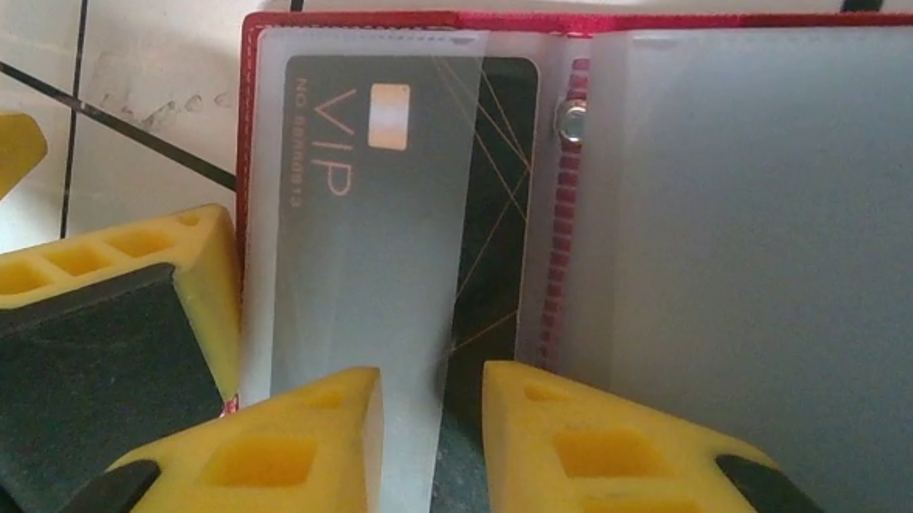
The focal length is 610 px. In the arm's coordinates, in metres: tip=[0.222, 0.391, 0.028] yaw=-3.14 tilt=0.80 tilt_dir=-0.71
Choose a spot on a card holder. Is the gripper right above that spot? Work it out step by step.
Card holder: pixel (743, 225)
Spot straight below the gripper: (467, 380)
Error right in the image ≈ 0.042 m
Error up in the image ≈ 0.026 m
Image right, in the arm's axes = (cos(yaw), sin(yaw)) = (cos(-3.14), sin(-3.14)) = (-1.000, -0.002)
Image up, in the arm's axes = (-sin(yaw), cos(yaw)) = (0.002, -1.000)
Move = error right × image right + error up × image up = 0.042 × (-1.000, -0.002) + 0.026 × (0.002, -1.000) = (-0.042, -0.026) m
New position = tip + move = (0.222, 0.391) + (-0.042, -0.026) = (0.180, 0.365) m
Length of the move = √((-0.042)² + (-0.026)²) = 0.049 m
Lined up (within 0.02 m)? 0.049 ≥ 0.02, so no
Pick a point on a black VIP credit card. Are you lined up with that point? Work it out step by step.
Black VIP credit card: pixel (499, 165)
Spot straight below the gripper: (467, 380)
Error right in the image ≈ 0.008 m
Error up in the image ≈ 0.035 m
Image right, in the arm's axes = (cos(yaw), sin(yaw)) = (cos(-3.14), sin(-3.14)) = (-1.000, -0.002)
Image up, in the arm's axes = (-sin(yaw), cos(yaw)) = (0.002, -1.000)
Move = error right × image right + error up × image up = 0.008 × (-1.000, -0.002) + 0.035 × (0.002, -1.000) = (-0.008, -0.035) m
New position = tip + move = (0.222, 0.391) + (-0.008, -0.035) = (0.214, 0.356) m
Length of the move = √((-0.008)² + (-0.035)²) = 0.036 m
Lined up (within 0.02 m)? 0.036 ≥ 0.02, so no
